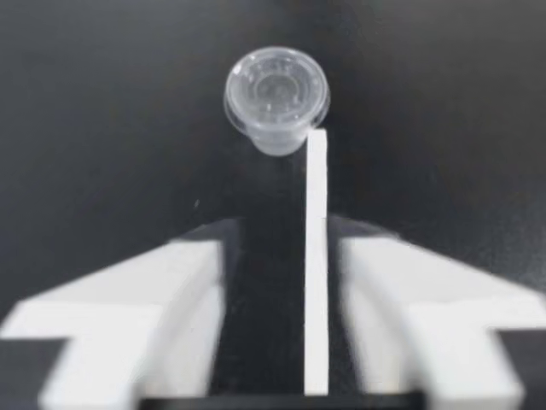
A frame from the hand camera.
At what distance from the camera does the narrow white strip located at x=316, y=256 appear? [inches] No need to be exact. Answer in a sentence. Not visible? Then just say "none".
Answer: It's about 9 inches away.
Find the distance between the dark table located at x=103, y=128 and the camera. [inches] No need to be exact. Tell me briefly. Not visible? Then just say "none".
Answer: 10 inches, roughly.
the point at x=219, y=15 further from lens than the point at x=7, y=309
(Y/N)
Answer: Y
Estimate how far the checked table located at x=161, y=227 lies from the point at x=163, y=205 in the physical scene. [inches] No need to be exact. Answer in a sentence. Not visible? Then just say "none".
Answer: none
